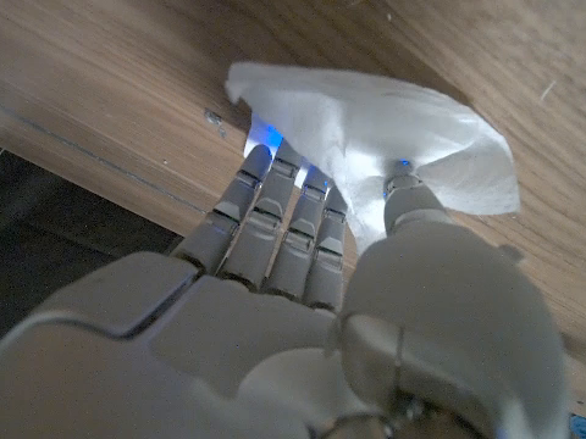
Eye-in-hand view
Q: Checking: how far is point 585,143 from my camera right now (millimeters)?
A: Around 87 millimeters.
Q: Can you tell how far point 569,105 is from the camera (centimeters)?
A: Point 569,105 sits about 8.0 centimeters away.
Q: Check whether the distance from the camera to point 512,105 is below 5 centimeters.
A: no
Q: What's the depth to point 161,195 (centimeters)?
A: Maybe 29.7 centimeters.
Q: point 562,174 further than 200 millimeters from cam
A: no
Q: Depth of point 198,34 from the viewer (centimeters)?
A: Estimated at 11.1 centimeters.
